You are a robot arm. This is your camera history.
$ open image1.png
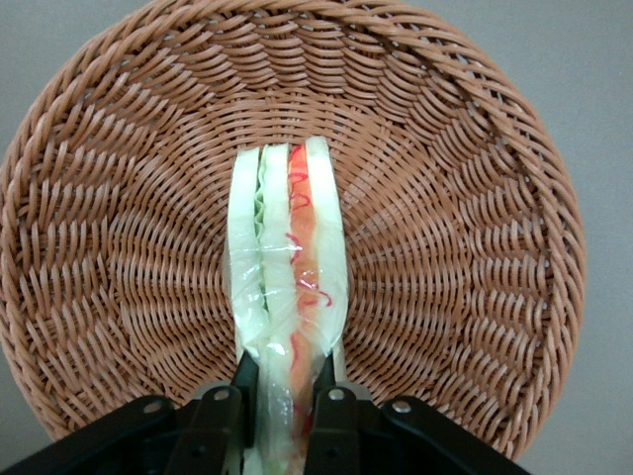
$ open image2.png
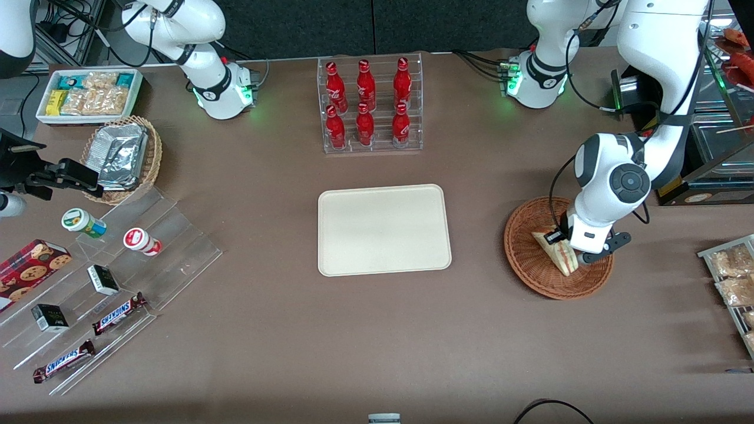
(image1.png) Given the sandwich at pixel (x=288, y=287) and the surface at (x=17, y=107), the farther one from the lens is the surface at (x=17, y=107).
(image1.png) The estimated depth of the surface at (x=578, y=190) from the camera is 22.6cm.
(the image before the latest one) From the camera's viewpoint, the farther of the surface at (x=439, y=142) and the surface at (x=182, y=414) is the surface at (x=439, y=142).
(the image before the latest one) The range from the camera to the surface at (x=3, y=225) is 18.7cm.
